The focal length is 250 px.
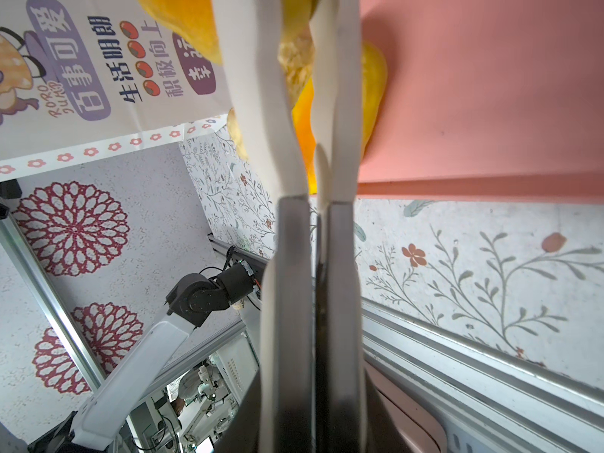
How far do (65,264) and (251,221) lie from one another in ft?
1.68

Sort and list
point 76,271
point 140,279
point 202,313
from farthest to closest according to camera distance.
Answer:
point 140,279, point 76,271, point 202,313

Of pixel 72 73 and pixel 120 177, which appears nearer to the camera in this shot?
pixel 72 73

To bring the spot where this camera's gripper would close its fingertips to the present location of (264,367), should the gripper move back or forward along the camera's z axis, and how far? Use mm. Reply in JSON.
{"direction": "back", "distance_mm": 37}

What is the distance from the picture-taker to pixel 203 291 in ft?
1.46

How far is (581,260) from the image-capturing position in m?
0.11

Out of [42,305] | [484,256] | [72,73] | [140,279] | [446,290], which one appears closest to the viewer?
[484,256]

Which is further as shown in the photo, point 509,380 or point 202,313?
point 202,313

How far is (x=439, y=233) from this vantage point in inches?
6.40

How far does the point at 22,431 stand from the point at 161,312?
0.50 m

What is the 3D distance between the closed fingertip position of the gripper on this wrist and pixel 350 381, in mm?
39

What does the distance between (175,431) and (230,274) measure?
70.4cm

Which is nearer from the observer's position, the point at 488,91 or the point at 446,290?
the point at 488,91

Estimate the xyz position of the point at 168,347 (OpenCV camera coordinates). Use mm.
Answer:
(-221, 187, 435)

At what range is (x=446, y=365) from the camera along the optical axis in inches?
7.90

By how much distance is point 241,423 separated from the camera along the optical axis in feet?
0.21

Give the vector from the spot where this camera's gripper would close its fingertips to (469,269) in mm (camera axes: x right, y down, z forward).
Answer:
(102, -23, 60)

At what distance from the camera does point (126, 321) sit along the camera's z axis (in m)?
0.69

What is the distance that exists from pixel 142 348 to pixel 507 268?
0.49 meters

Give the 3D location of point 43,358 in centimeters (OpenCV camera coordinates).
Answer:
(-58.3, 28.0, 60.7)

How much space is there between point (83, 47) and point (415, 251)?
33.5 cm

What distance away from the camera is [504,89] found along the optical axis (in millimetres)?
107

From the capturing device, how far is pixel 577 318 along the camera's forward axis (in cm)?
12.0

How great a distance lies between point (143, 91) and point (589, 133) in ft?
1.11

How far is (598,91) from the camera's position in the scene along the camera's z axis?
86mm

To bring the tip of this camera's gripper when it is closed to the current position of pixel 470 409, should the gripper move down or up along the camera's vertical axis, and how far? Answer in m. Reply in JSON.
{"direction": "down", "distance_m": 0.086}

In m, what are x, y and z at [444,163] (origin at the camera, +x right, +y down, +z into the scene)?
(0.082, -0.034, 0.140)
